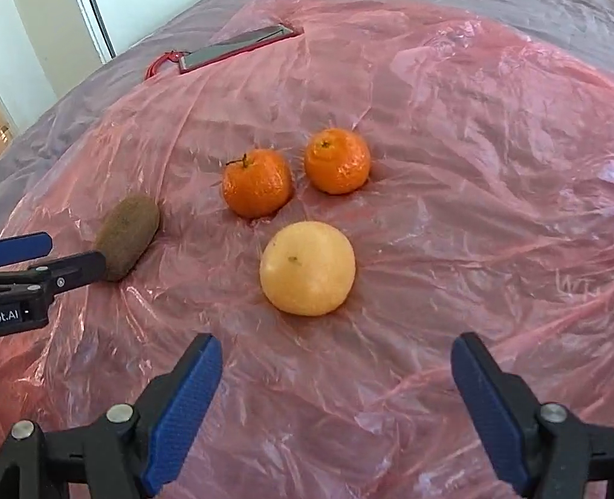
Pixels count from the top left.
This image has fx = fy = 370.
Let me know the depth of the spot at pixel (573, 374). I'd estimate 15 cm.
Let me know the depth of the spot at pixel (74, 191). I'd estimate 30 cm.
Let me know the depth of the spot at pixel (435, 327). I'd estimate 18 cm.
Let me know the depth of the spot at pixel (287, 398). I'd estimate 17 cm.
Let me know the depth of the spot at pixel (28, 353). I'd estimate 20 cm.
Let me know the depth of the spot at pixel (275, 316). I'd estimate 20 cm.
